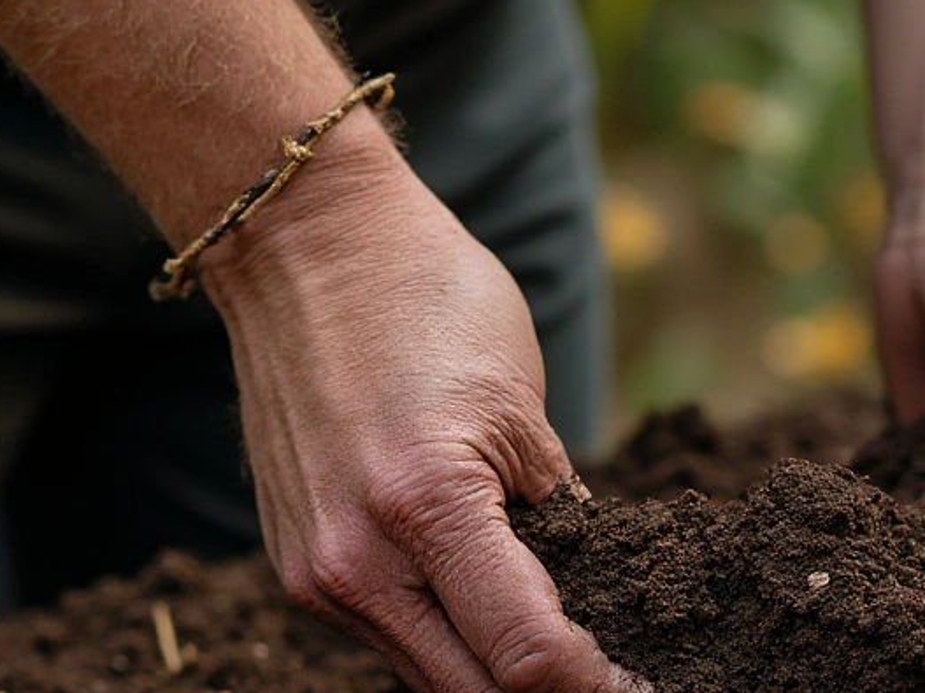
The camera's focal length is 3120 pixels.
What width must the gripper clear to close on the braided bracelet cord? Answer in millimeters. Digits only.
Answer:
6
real length of the braided bracelet cord? Answer in millimeters. Digits only.
Answer:
76
